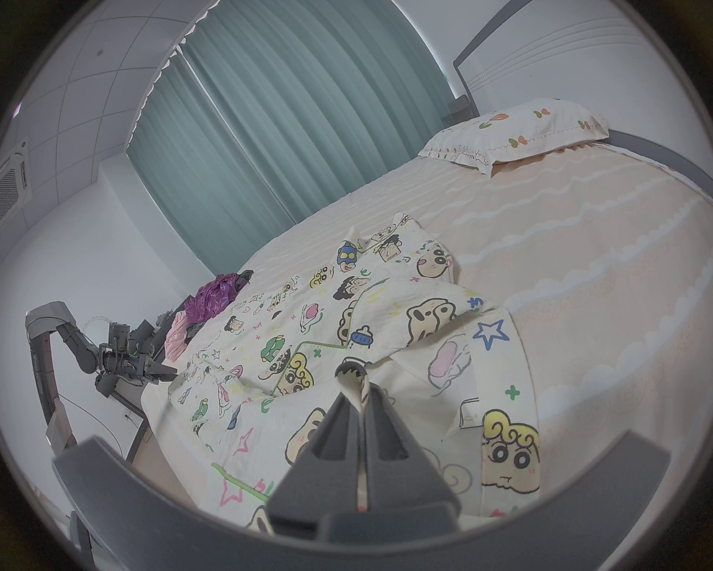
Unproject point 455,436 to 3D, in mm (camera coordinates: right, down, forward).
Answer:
(55, 83, 82)

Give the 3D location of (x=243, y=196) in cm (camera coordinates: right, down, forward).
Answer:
(-109.0, -86.5, 158.7)

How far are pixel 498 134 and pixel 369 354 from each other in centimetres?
48.1

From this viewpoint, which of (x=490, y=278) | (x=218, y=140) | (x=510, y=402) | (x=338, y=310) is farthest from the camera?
(x=218, y=140)

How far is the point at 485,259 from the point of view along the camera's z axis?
169 millimetres

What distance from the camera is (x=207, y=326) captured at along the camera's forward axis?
2.065 feet

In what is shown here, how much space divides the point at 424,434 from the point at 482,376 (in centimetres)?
4.8

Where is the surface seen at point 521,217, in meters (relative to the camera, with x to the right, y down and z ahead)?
(0.198, -0.082, 0.178)

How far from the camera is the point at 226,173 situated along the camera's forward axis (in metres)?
1.446

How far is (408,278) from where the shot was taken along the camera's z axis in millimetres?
167

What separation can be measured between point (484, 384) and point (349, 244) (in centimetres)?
27.0

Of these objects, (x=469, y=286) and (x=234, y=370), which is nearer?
(x=469, y=286)

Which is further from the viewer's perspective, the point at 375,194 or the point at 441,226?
the point at 375,194

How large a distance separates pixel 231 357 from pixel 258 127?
5.892 feet

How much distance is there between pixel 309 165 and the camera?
54.35 inches

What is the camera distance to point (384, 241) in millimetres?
285

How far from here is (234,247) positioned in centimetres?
196.2

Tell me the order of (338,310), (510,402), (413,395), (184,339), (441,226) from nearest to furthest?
(510,402) < (413,395) < (338,310) < (441,226) < (184,339)

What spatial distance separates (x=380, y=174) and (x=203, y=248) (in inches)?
88.81

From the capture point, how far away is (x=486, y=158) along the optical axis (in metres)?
0.286

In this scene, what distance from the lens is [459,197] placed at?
29.9cm

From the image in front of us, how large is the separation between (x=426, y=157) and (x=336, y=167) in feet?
2.697

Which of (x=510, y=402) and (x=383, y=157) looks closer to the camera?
(x=510, y=402)
